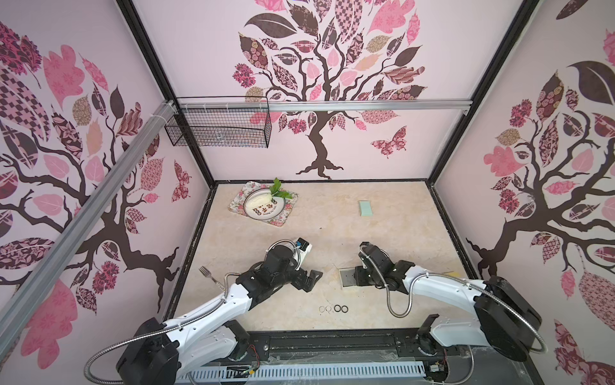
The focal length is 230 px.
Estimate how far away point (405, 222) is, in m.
1.068
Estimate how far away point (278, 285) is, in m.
0.658
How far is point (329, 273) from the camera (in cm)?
91.4
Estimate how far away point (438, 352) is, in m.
0.694
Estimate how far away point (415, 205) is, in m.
1.131
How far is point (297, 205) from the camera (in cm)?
113.2
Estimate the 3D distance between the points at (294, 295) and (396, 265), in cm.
40.4
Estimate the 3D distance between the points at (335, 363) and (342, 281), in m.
0.254
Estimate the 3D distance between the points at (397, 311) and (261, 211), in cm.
70.1
